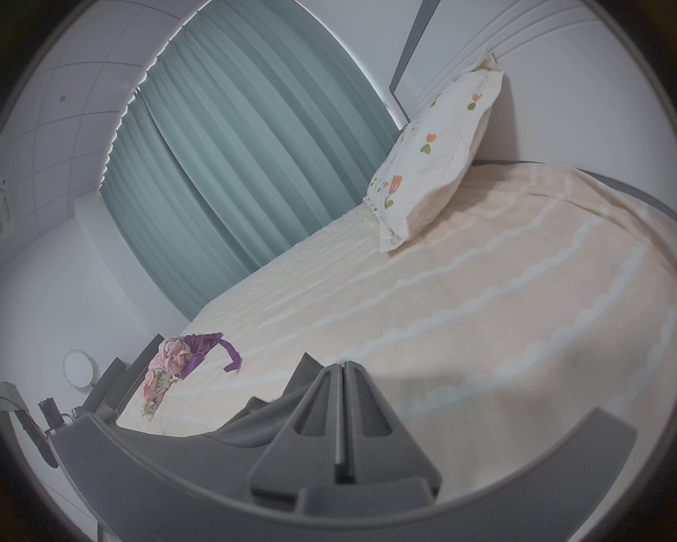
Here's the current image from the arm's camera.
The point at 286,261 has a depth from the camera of 0.864 m.
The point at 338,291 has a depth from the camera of 0.339 m.
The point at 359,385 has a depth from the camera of 0.072 m.
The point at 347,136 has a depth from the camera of 1.081 m.
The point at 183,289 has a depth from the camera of 1.795 m.
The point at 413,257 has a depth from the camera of 0.288 m.
